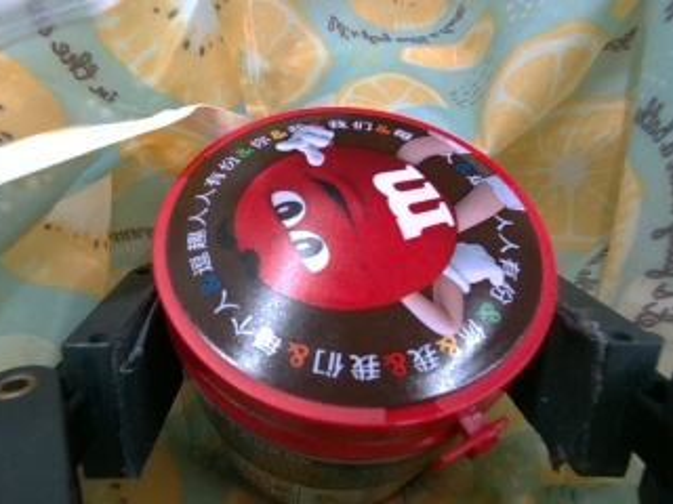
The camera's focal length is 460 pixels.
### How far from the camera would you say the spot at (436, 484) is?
Approx. 117 millimeters

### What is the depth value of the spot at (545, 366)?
Approx. 81 millimeters

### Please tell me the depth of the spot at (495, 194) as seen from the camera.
Approx. 85 millimeters

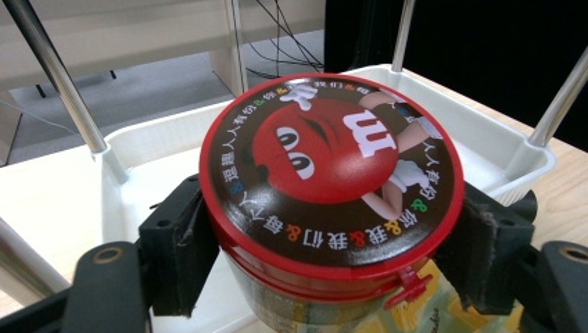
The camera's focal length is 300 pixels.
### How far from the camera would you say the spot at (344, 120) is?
Approx. 84 millimeters

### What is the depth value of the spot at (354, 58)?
Approx. 1348 millimeters

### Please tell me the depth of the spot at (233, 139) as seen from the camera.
Approx. 80 millimeters

